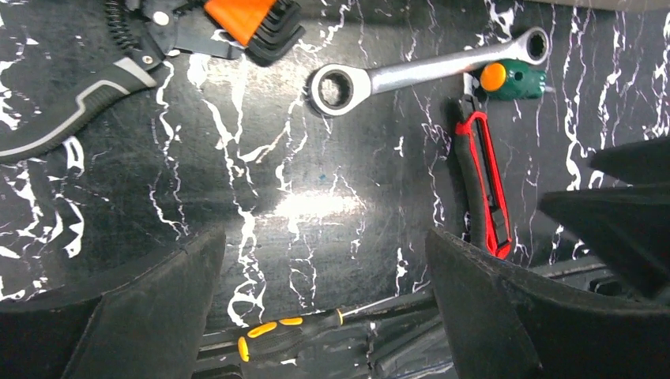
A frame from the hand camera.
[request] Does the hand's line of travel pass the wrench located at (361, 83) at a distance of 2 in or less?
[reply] Yes
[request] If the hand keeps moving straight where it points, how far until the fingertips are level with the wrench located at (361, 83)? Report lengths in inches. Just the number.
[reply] 5.3
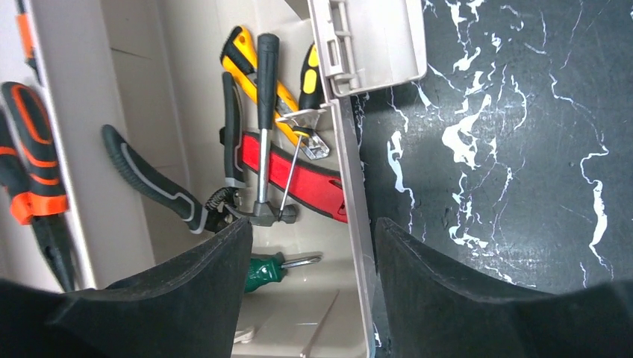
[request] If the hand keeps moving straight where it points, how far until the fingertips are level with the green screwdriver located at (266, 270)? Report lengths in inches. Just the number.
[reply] 1.9
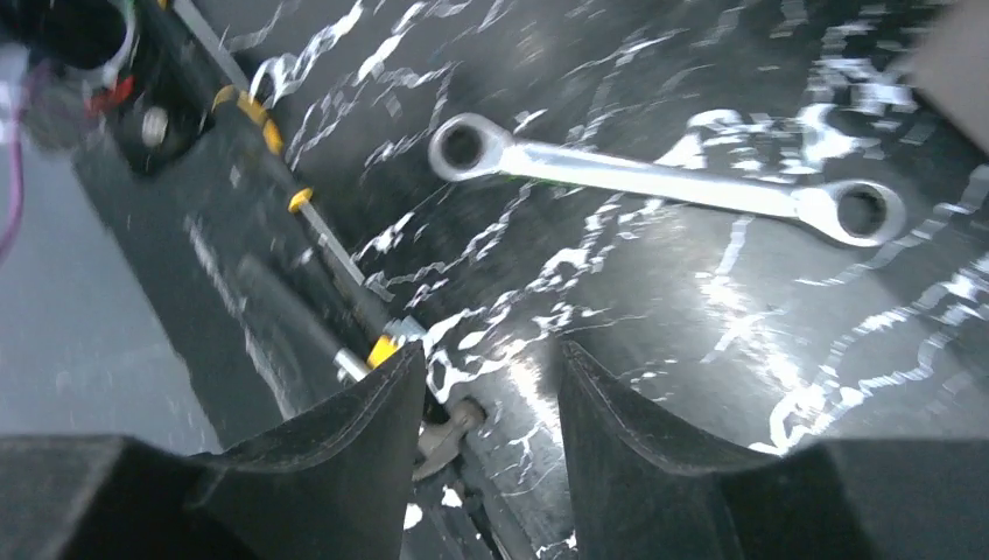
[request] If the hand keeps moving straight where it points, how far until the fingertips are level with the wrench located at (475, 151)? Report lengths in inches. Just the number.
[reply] 6.3
